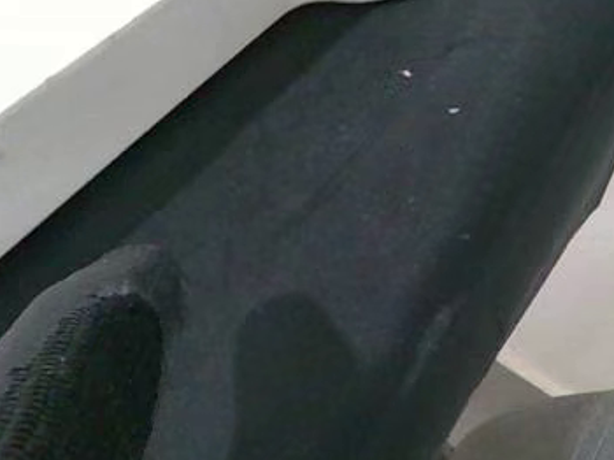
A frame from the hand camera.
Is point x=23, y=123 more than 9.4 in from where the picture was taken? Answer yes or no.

no

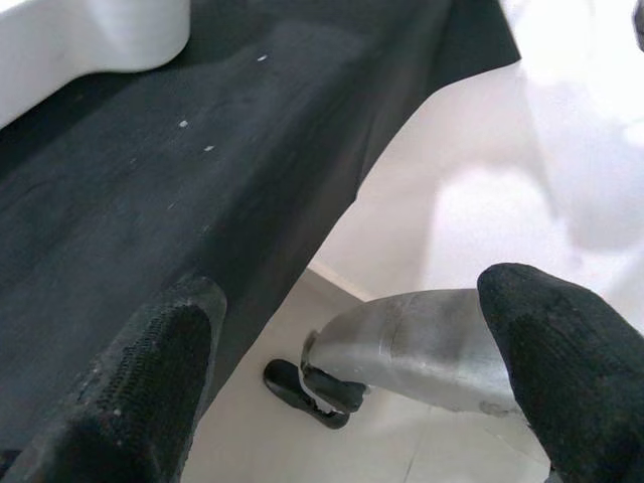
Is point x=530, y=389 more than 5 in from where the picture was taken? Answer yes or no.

no

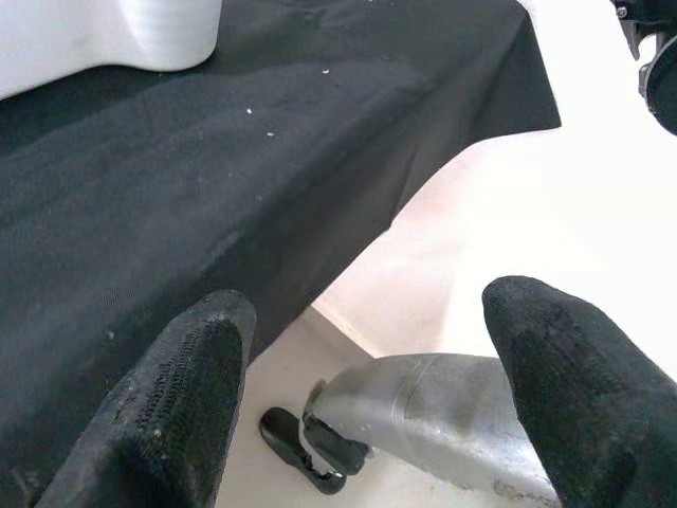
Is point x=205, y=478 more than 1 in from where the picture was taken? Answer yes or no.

yes

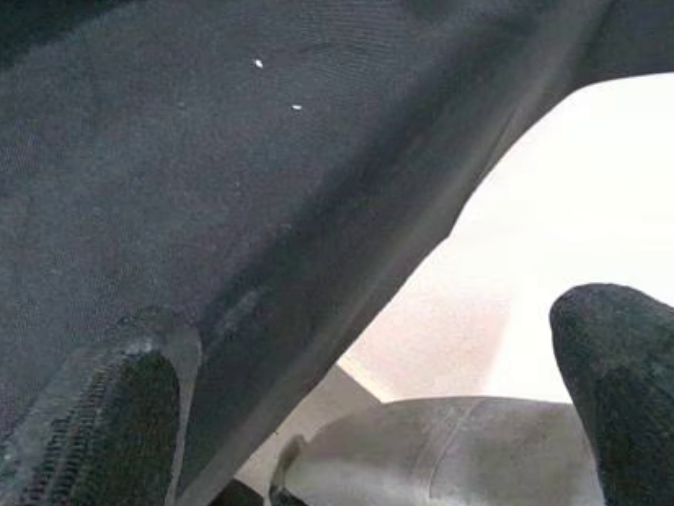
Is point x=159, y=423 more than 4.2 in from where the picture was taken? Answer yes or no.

no

